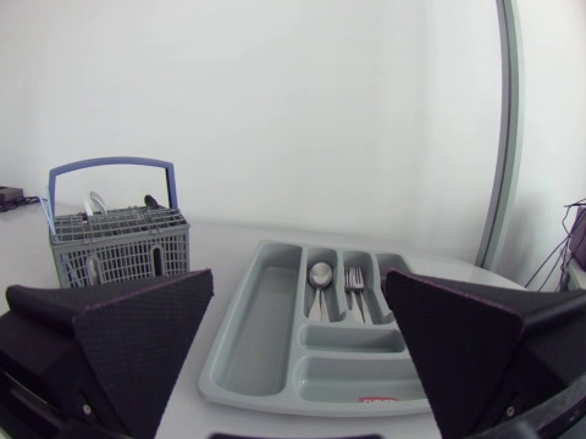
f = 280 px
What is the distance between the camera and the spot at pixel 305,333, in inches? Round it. approx. 12 inches
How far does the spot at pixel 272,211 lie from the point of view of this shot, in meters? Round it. approx. 0.81 meters
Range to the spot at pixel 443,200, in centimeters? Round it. approx. 81 centimeters
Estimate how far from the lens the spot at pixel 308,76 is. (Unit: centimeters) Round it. approx. 71 centimeters
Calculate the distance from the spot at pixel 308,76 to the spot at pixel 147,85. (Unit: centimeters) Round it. approx. 50 centimeters
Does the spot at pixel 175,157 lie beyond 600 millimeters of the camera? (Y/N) Y
